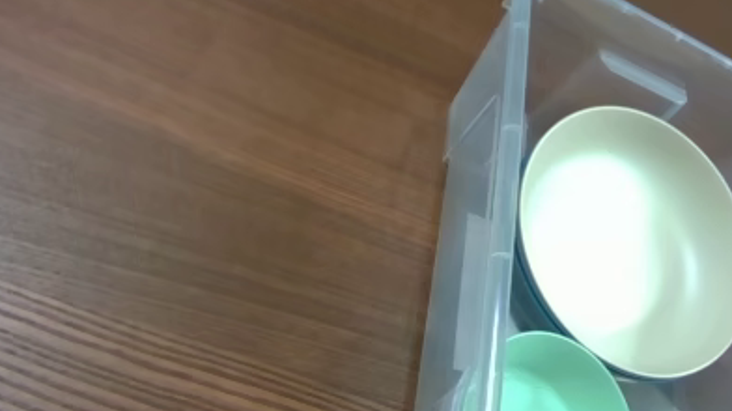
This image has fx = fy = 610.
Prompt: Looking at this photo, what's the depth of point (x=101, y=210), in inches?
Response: Point (x=101, y=210) sits about 14.9 in away.

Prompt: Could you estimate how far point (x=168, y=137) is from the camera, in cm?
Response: 41.4 cm or so.

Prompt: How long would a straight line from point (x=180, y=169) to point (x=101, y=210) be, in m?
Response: Best guess: 0.054 m.

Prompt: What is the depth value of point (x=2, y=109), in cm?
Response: About 38.6 cm.

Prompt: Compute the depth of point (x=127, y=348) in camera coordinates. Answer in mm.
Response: Its depth is about 348 mm.

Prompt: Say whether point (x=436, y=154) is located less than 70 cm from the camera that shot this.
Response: yes

